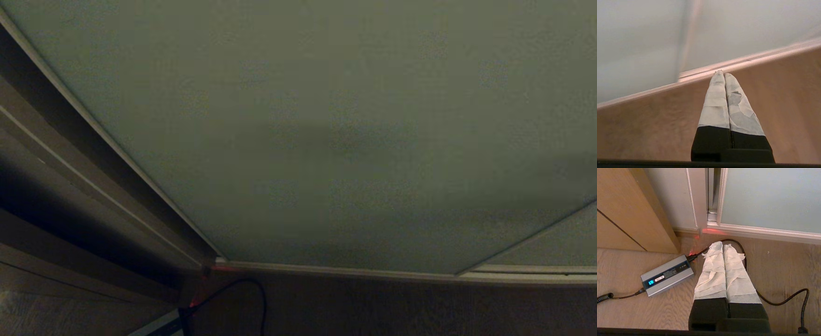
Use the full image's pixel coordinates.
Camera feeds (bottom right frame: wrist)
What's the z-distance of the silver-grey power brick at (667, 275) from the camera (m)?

Maybe 0.685 metres.

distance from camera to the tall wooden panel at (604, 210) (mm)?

Approximately 419 millimetres.

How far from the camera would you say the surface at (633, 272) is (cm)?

It's roughly 74.4 centimetres from the lens.

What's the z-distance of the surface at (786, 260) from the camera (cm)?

Roughly 77.5 centimetres from the viewpoint.

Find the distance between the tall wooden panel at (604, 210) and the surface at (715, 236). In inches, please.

About 20.0 inches, straight-line.

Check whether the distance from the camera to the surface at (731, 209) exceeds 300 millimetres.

Yes.

